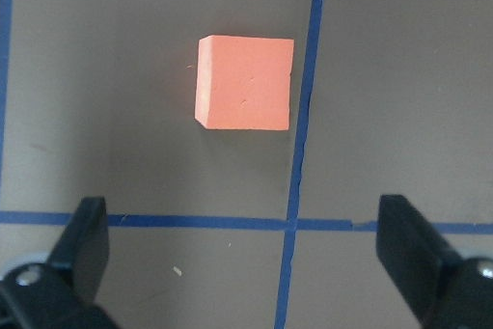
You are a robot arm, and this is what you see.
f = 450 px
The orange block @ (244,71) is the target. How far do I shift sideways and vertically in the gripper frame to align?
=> It's 0.4 in right and 1.0 in up in the gripper's frame.
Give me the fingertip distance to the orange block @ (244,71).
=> It's 6.2 in.
